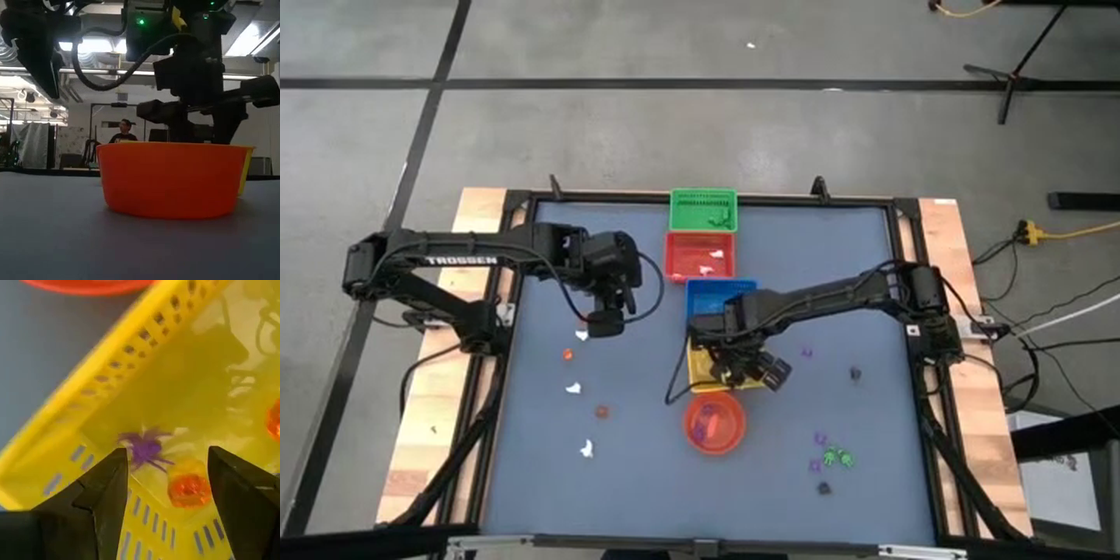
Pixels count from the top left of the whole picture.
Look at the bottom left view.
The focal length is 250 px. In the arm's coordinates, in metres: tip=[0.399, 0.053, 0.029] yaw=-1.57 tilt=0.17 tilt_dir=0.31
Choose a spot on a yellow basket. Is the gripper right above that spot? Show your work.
Yellow basket: pixel (89, 448)
Where the gripper would land: (163, 444)
Gap right in the picture ≈ -0.040 m
Gap up in the picture ≈ -0.002 m
Picture right, in the arm's axes = (cos(yaw), sin(yaw)) = (cos(-1.57), sin(-1.57)) = (0.001, -1.000)
Picture up, in the arm's axes = (-sin(yaw), cos(yaw)) = (1.000, 0.001)
Move = gap right · picture right + gap up · picture up = -0.040 · (0.001, -1.000) + (-0.002) · (1.000, 0.001) = (-0.002, 0.040) m
Target = tip + move = (0.399, 0.053) + (-0.002, 0.040) = (0.397, 0.093) m
Length of the move = √((-0.002)² + 0.040²) = 0.040 m
Lined up (within 0.02 m)? 0.040 ≥ 0.02, so no
